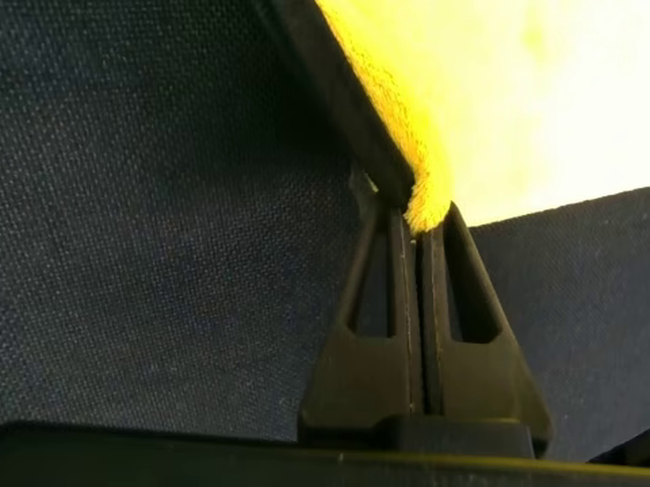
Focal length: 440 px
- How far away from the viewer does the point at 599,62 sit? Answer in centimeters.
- About 15.9 cm
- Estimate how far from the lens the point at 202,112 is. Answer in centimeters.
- About 11.8 cm
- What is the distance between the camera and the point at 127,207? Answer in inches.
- About 4.7 in
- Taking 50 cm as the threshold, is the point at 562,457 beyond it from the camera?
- No
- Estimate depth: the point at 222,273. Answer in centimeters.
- About 13.4 cm
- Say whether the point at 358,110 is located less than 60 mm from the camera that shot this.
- No
